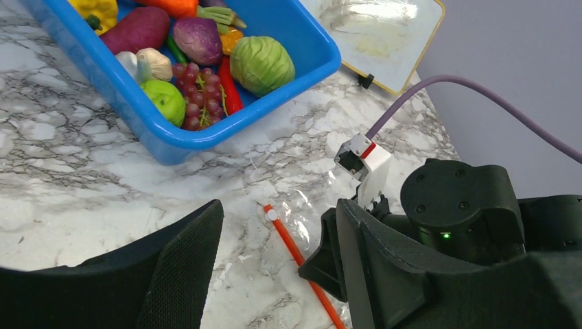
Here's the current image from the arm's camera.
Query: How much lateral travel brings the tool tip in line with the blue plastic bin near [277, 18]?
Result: Left by 1.4 centimetres
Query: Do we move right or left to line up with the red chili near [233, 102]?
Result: Left
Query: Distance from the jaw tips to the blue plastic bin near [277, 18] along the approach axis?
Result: 39.6 centimetres
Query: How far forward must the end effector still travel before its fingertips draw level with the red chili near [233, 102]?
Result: 26.2 centimetres
